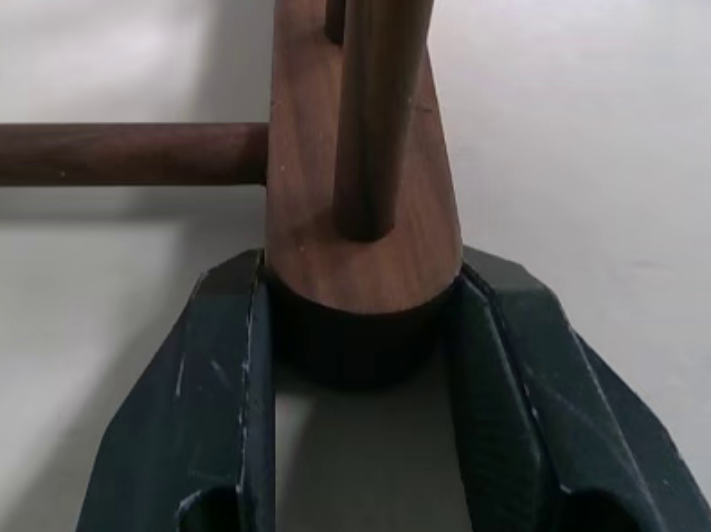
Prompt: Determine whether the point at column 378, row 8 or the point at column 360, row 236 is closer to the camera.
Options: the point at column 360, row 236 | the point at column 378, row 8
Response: the point at column 378, row 8

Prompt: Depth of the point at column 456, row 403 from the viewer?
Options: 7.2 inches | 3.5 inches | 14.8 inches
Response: 3.5 inches

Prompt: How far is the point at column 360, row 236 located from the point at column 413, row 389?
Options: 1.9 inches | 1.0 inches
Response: 1.0 inches

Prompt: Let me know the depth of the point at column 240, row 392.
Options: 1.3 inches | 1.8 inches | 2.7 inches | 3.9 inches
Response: 2.7 inches

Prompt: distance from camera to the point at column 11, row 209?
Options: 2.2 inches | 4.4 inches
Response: 4.4 inches

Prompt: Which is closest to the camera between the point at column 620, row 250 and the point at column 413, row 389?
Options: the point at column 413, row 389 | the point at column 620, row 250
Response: the point at column 413, row 389

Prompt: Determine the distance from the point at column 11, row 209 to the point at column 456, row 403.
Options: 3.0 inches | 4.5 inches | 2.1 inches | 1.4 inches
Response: 3.0 inches

